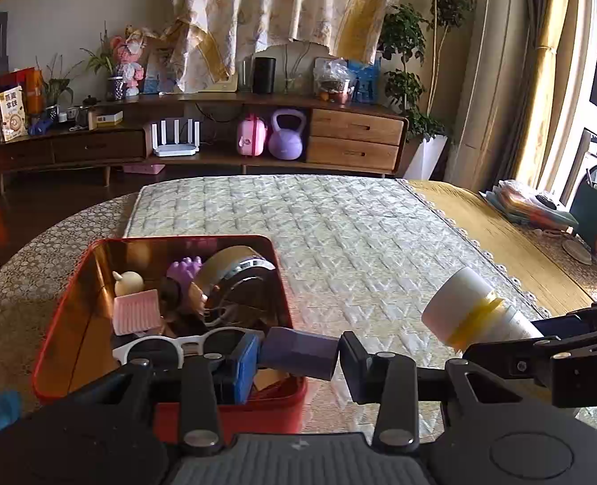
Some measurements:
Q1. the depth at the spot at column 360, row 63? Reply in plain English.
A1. Approximately 170.0 cm.

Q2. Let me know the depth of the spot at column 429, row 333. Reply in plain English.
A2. That's 31.7 cm.

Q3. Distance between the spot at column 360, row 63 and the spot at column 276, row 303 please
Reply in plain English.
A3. Approximately 182.4 cm.

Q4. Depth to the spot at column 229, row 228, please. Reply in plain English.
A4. I'd estimate 45.1 cm.

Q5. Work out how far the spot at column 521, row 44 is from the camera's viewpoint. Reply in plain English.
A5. It's about 130.8 cm away.

